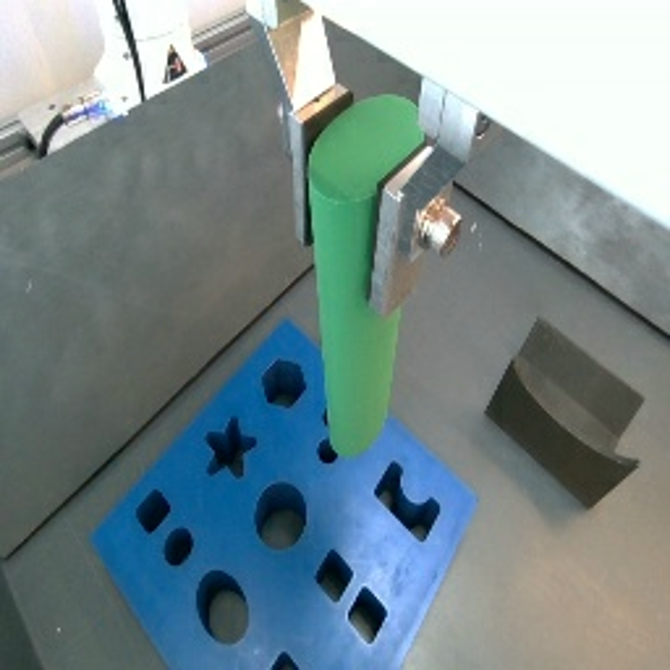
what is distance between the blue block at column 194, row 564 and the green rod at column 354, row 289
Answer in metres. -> 0.254 metres
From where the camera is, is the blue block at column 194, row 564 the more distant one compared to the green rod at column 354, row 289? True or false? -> true
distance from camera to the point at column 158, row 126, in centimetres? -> 40.8 centimetres
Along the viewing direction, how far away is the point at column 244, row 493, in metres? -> 0.345 metres
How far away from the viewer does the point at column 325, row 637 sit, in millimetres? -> 297 millimetres
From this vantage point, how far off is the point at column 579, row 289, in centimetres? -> 53.7 centimetres
